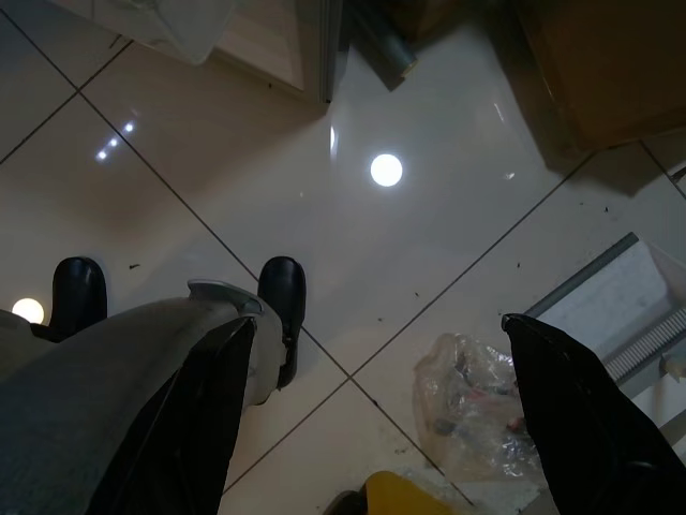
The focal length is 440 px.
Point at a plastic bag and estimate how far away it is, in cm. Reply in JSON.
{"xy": [467, 405], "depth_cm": 60.5}
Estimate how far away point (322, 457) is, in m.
0.642
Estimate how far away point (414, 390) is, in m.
0.634
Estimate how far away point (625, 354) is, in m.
0.577
